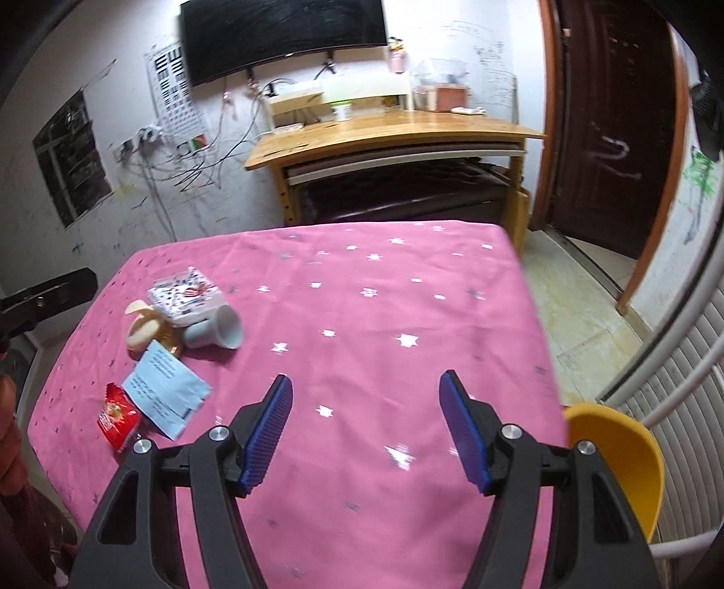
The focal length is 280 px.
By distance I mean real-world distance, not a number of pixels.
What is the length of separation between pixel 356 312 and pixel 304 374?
6.2 centimetres

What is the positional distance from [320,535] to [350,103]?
1.541 metres

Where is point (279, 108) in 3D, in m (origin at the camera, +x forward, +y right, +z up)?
(1.027, -0.401, 0.950)

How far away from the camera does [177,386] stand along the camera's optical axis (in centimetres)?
16.0

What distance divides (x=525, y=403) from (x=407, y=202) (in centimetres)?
91.7

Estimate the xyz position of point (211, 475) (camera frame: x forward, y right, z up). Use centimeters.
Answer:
(5.5, -4.0, -4.3)

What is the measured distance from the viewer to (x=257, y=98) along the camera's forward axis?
99.2cm

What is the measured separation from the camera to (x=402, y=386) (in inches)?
6.31

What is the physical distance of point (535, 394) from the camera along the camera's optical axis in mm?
141

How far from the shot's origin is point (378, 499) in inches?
4.55

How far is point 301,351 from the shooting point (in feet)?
0.618

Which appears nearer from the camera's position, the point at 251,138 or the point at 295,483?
the point at 295,483

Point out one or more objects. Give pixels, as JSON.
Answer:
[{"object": "yellow bin", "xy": [633, 457]}]

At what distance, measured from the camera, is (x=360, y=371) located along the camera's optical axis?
0.172m

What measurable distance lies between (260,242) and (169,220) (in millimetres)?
1451

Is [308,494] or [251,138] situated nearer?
[308,494]

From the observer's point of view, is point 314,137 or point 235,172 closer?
point 314,137

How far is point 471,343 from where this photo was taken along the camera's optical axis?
0.571 ft
